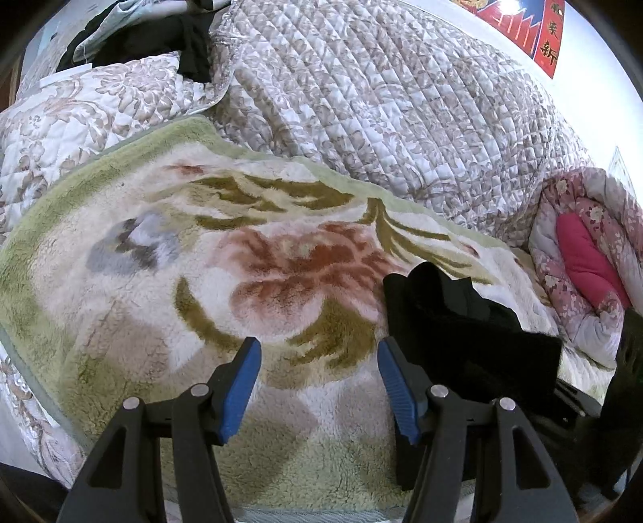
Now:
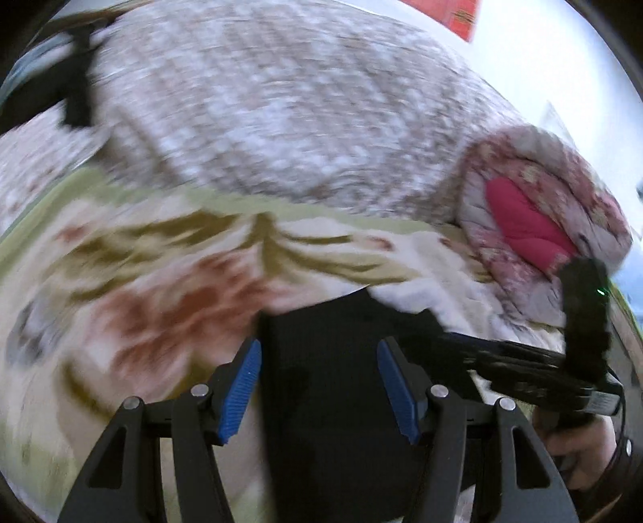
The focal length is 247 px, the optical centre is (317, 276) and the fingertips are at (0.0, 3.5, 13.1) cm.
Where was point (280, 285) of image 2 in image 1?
[398, 261]
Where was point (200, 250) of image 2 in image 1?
[323, 215]
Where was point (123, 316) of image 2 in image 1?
[250, 253]
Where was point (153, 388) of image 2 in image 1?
[283, 325]
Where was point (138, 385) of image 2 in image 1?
[265, 317]
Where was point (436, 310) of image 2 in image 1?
[515, 311]
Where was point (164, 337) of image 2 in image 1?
[295, 280]
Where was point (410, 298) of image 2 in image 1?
[493, 298]
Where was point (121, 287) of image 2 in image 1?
[248, 226]
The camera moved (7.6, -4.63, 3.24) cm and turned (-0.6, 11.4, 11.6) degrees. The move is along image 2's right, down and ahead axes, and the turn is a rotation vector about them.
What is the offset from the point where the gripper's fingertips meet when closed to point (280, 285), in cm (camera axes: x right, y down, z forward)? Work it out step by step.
In image 1: (398, 261)
Lens distortion: small
With the camera's turn undone = (398, 261) rotated by (0.6, -11.4, -11.6) degrees = (342, 249)
Disparity in x = 342 − 280 = 62 px
Pixels from centre = 342 − 317 = 25 px
Depth = (focal length × move right − pixels from centre × move ahead) / disparity = (247 × 7.6 − 25 × 3.24) / 62 = (1877.2 − 81) / 62 = 1796.2 / 62 = 29.0 cm
Right of the camera = (x − centre x) × depth / focal length = (280 − 317) × 29.0 / 247 = -4.3 cm
Down from the camera = (y − centre y) × depth / focal length = (285 − 276) × 29.0 / 247 = 1.1 cm
Offset = (right, down, depth) − fingertips = (-4.3, 1.1, 29.0) − (0.0, 3.5, 13.1) = (-4.3, -2.4, 15.9) cm
Between the fingers? no
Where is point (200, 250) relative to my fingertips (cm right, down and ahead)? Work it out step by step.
In image 1: (323, 215)
Lens distortion: too large to triangulate
Depth ≈ 29.3 cm
Right of the camera ≈ -15.2 cm
Down from the camera ≈ -3.4 cm
Offset = (right, down, depth) − fingertips = (-15.2, -3.4, 29.3) − (0.0, 3.5, 13.1) = (-15.2, -6.9, 16.2) cm
Between the fingers? no
